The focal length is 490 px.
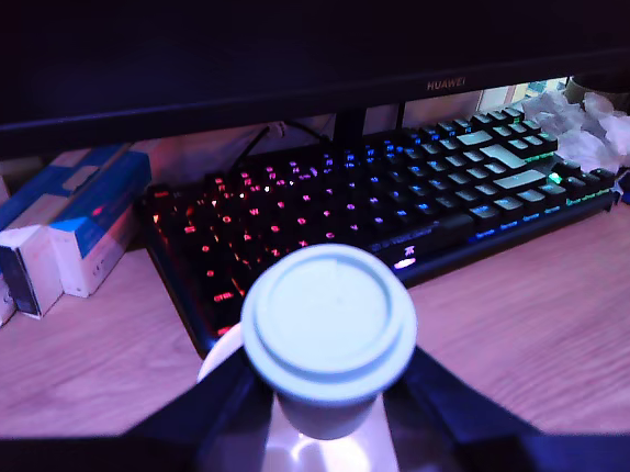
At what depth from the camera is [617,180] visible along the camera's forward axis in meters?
0.441

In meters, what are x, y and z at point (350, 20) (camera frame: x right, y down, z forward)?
(0.019, -0.112, 0.258)

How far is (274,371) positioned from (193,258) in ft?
0.649

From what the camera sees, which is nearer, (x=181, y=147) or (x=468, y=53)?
(x=468, y=53)

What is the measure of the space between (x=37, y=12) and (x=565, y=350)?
0.321 meters

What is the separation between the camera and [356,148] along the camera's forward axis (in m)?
0.386

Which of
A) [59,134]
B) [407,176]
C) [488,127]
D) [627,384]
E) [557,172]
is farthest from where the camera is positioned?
[488,127]

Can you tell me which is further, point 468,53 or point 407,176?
point 407,176

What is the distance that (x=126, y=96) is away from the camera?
0.752 ft

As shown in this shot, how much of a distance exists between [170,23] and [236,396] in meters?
0.186

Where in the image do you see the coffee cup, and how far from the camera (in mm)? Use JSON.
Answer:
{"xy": [327, 323], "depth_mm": 97}

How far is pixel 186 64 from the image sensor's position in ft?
0.764

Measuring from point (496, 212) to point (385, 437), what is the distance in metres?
0.197

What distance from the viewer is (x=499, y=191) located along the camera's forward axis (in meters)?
0.367

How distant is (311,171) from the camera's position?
35.4 cm

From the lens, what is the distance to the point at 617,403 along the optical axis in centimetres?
27.3

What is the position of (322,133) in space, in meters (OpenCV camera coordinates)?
(0.006, -0.092, 0.442)

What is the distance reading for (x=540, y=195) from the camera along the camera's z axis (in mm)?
364
